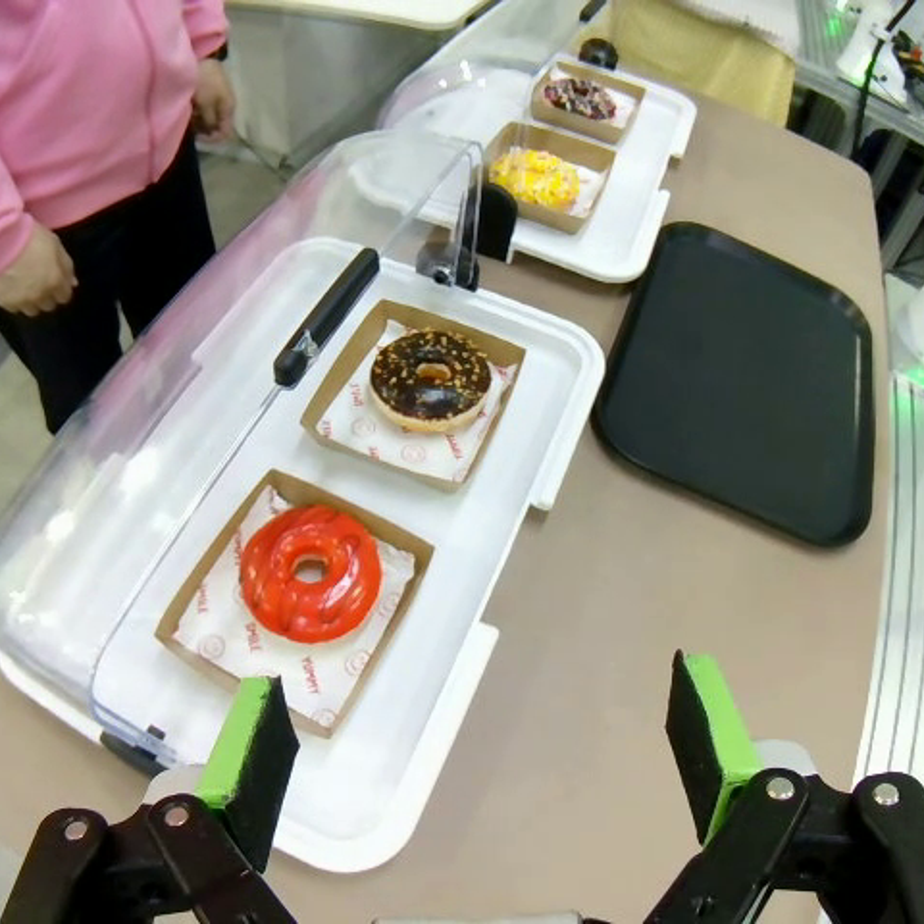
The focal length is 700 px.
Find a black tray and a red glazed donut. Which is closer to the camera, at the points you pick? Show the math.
Black tray: at (740, 385), depth ≈ 59.3 cm
Red glazed donut: at (303, 611), depth ≈ 41.8 cm
Comparison: 41.8 < 59.3
Answer: red glazed donut
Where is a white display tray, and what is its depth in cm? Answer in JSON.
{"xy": [611, 249], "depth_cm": 66.4}
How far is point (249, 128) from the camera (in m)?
2.023
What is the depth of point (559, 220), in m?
0.659
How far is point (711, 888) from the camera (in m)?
0.072
